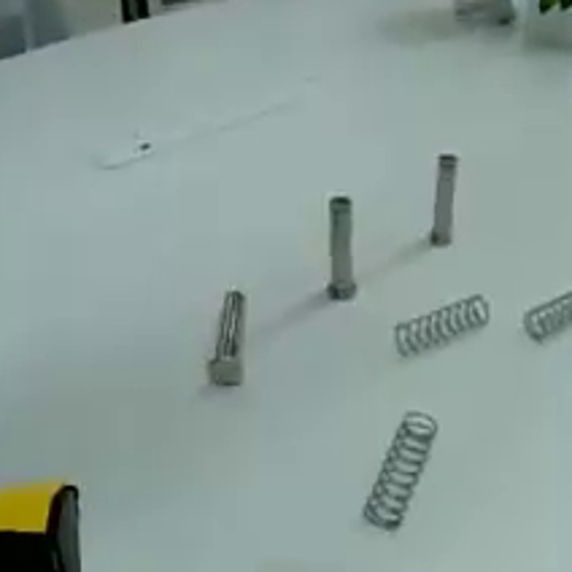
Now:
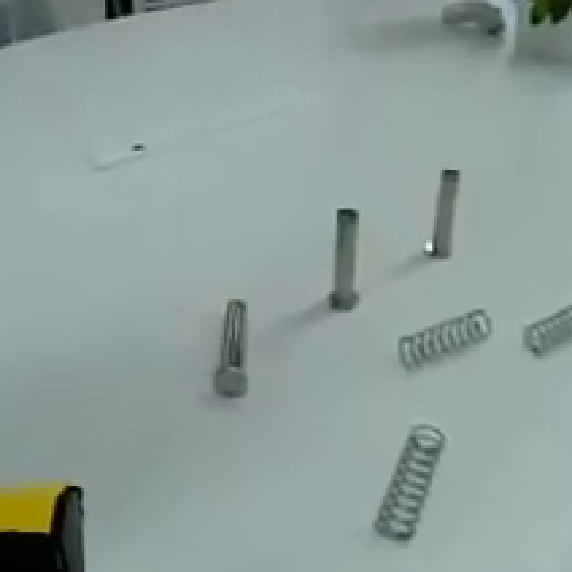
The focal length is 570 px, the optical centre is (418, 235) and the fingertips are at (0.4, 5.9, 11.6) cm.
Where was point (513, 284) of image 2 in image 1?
[516, 269]
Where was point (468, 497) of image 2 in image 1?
[463, 488]
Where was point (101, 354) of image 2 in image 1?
[96, 346]
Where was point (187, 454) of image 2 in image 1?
[183, 446]
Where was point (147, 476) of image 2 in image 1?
[144, 469]
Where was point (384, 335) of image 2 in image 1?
[381, 323]
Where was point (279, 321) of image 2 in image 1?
[277, 311]
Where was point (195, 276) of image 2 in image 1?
[198, 271]
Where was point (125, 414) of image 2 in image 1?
[117, 404]
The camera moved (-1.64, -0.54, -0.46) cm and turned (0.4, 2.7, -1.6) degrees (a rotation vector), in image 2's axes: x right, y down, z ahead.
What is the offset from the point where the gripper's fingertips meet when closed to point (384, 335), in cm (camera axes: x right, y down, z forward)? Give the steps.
Match in image 1: (381, 323)
Lens distortion: small
Without the rotation = (381, 323) rotated by (-0.4, -2.7, 1.6) degrees = (351, 326)
Disparity in x = 351 − 384 = -33 px
Pixels from centre = 351 − 418 = -67 px
Depth = (focal length × move right − pixels from centre × move ahead) ÷ disparity = (570 × (-1.64) − (-67) × (-0.46)) ÷ (-33) = (-934.8 − 30.82) ÷ (-33) = -965.62 ÷ (-33) = 29.3 cm
Right of the camera = (x − centre x) × depth ÷ focal length = (384 − 418) × 29.3 ÷ 570 = -1.7 cm
Down from the camera = (y − centre y) × depth ÷ focal length = (335 − 235) × 29.3 ÷ 570 = 5.1 cm
From the fingertips = (right, down, depth) − fingertips = (-1.7, 5.1, 29.3) − (0.4, 5.9, 11.6) = (-2.1, -0.8, 17.7) cm
Is that point where the fingertips would close? no
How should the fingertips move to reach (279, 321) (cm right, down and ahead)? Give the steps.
Match in image 1: (277, 311)
Lens distortion: small
Without the rotation = (277, 311) rotated by (-0.4, -2.7, 1.6) degrees = (246, 312)
Disparity in x = 246 − 279 = -33 px
Pixels from centre = 246 − 418 = -172 px
Depth = (focal length × move right − pixels from centre × move ahead) ÷ disparity = (570 × (-1.64) − (-172) × (-0.46)) ÷ (-33) = (-934.8 − 79.12) ÷ (-33) = -1013.92 ÷ (-33) = 30.7 cm
Right of the camera ≈ -7.7 cm
Down from the camera ≈ 4.7 cm
From the fingertips = (right, down, depth) − fingertips = (-7.7, 4.7, 30.7) − (0.4, 5.9, 11.6) = (-8.1, -1.2, 19.1) cm
Is that point where the fingertips would close? no
